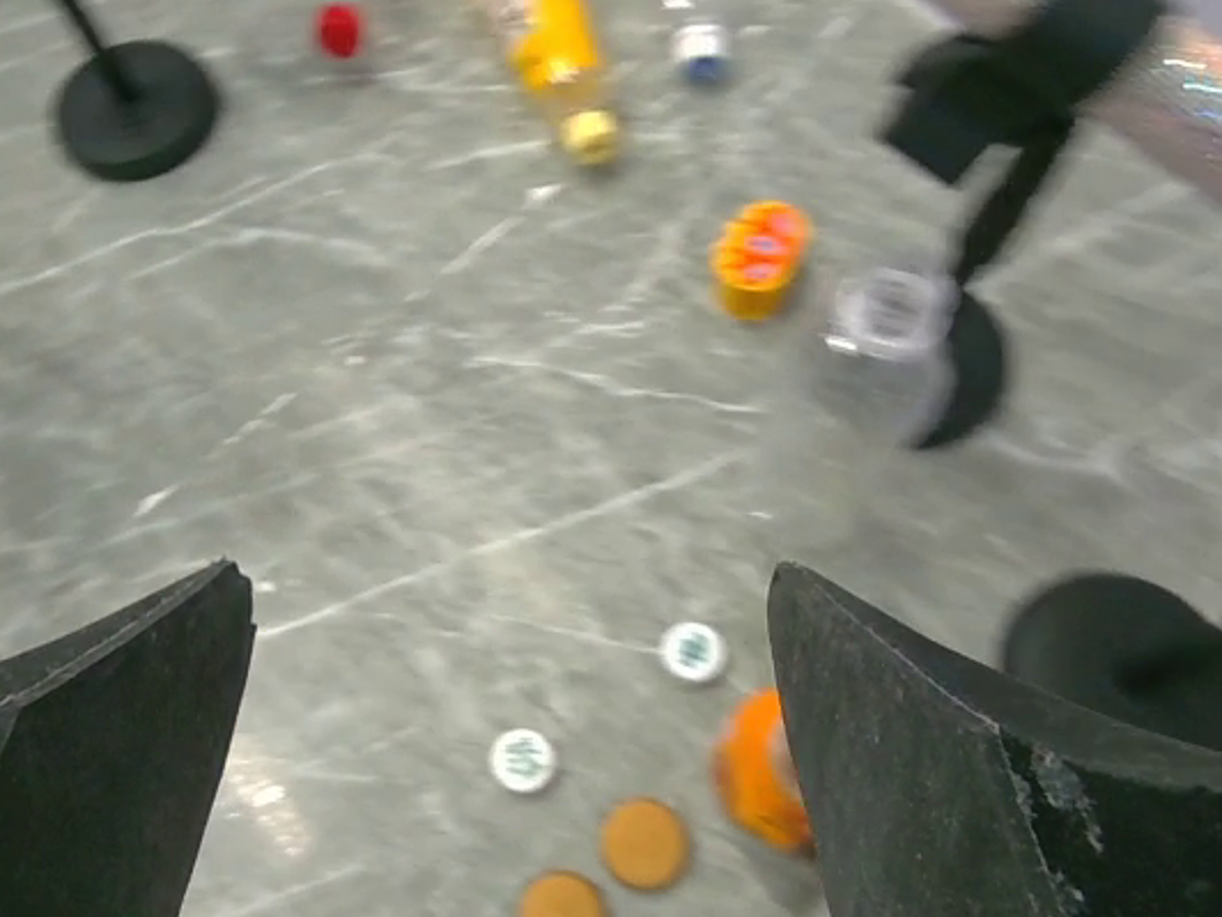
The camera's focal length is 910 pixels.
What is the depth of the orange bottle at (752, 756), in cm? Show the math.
Physical size: about 5.7 cm
Endpoints: (740, 706), (774, 847)
Size in pixels = sqrt((774 - 740)^2 + (847 - 706)^2) = 145 px
Distance = focal length * physical size / size in pixels = 910 * 5.7 / 145 = 35.8 cm
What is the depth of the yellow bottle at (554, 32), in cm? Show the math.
Physical size: about 5.4 cm
Endpoints: (507, 52), (587, 19)
Size in pixels = sqrt((587 - 507)^2 + (52 - 19)^2) = 87 px
Distance = focal length * physical size / size in pixels = 910 * 5.4 / 87 = 56.5 cm
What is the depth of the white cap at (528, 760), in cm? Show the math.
Physical size: about 3.2 cm
Endpoints: (490, 760), (557, 760)
Size in pixels = 557 - 490 = 67 px
Distance = focal length * physical size / size in pixels = 910 * 3.2 / 67 = 43.5 cm
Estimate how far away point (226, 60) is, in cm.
63.7
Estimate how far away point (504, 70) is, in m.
0.616
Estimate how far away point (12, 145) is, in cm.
62.1
